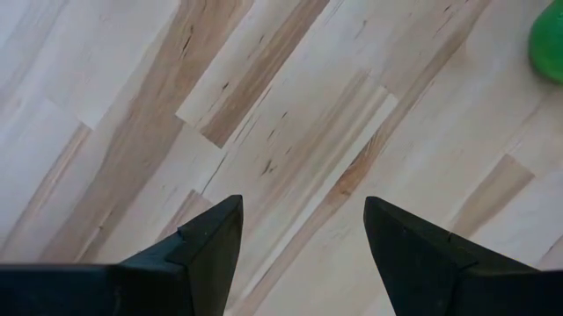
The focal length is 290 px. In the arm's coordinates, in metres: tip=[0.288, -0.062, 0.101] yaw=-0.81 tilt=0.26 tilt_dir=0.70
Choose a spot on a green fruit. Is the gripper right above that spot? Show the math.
Green fruit: at (546, 35)
Where the gripper would land: (294, 171)
Offset right in the image ≈ 0.170 m
Offset up in the image ≈ 0.095 m
Image right, in the arm's axes = (cos(yaw), sin(yaw)) = (cos(-0.81), sin(-0.81)) = (0.689, -0.724)
Image up, in the arm's axes = (-sin(yaw), cos(yaw)) = (0.724, 0.689)
Move = offset right * image right + offset up * image up = 0.170 * (0.689, -0.724) + 0.095 * (0.724, 0.689) = (0.186, -0.058) m
Target = tip + move = (0.288, -0.062) + (0.186, -0.058) = (0.474, -0.120) m
Distance to move = sqrt(0.186^2 + (-0.058)^2) = 0.195 m
Lined up (within 0.02 m)? 0.195 >= 0.02, so no
